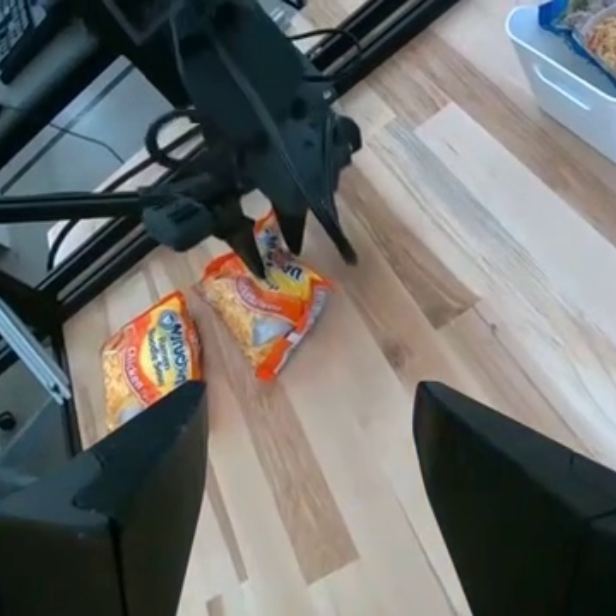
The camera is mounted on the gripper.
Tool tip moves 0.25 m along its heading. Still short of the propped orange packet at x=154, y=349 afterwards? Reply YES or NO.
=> YES.
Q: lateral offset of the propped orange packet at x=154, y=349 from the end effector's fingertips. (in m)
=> Roughly 0.113 m left for the propped orange packet at x=154, y=349.
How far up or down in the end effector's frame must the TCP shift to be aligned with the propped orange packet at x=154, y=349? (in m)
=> The gripper's vertical error to the propped orange packet at x=154, y=349, expressed in its own frame, is 0.165 m down.
